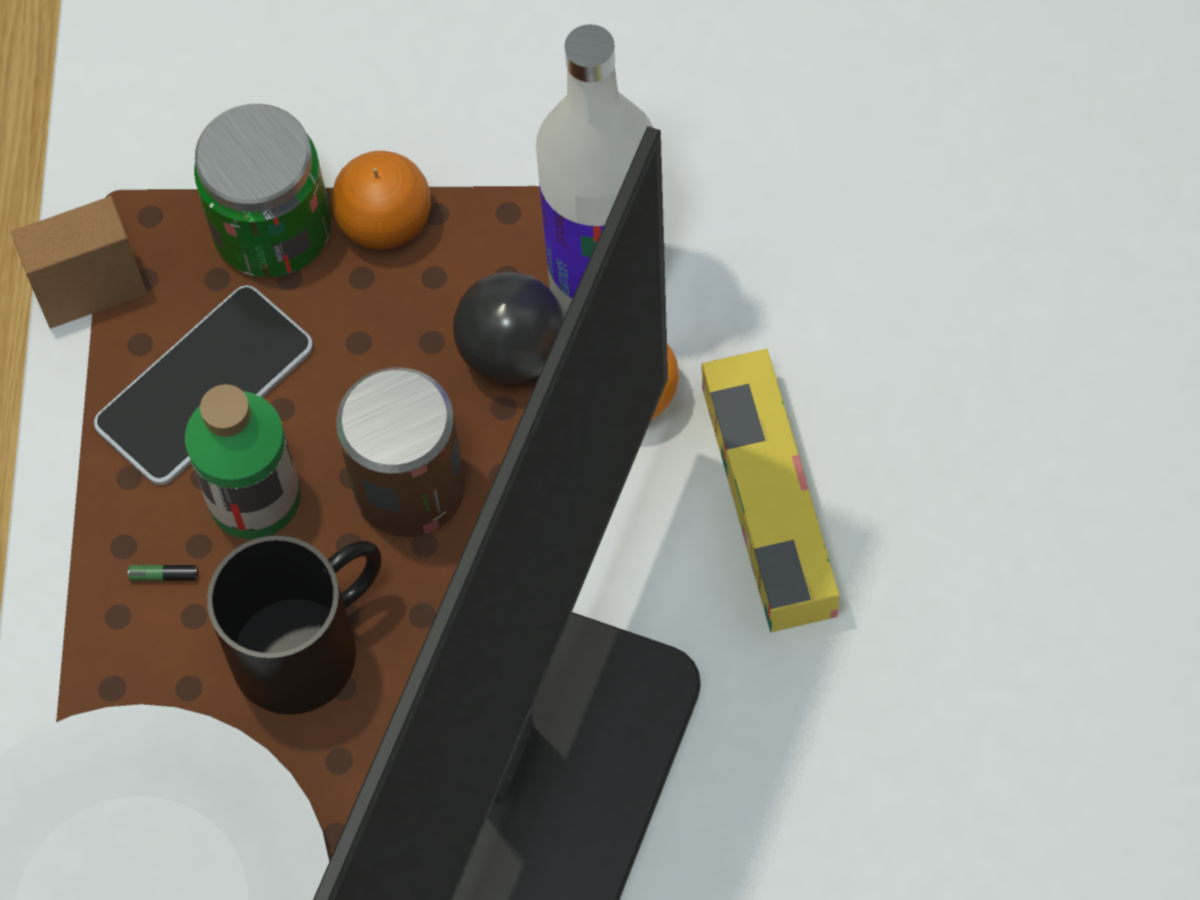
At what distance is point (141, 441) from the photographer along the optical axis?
6.665 feet

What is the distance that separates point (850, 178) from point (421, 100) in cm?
30.7

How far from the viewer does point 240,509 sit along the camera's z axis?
1.963 m

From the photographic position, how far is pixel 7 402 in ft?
9.547

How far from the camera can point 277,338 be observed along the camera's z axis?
6.760 feet

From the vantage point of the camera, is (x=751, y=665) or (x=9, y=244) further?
(x=9, y=244)

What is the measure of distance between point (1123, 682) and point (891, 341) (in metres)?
0.282

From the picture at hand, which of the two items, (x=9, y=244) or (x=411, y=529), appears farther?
(x=9, y=244)

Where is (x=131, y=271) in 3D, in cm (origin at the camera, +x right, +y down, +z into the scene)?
(-31.6, -12.0, 205.3)

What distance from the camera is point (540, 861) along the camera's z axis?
1898 mm

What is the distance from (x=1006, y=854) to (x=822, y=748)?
133 millimetres

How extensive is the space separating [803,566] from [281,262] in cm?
41.8

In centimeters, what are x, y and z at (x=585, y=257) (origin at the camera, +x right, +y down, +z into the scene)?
(-0.9, -12.4, 196.8)

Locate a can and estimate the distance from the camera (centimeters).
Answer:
(401,451), 190.9 centimeters

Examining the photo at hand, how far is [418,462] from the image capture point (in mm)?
1908

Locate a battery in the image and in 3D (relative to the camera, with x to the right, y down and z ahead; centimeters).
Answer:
(163, 573), at (-28.5, 8.1, 198.9)

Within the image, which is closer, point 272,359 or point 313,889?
point 313,889

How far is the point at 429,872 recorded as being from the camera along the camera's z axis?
170.6cm

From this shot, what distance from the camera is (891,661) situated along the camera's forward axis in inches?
77.06
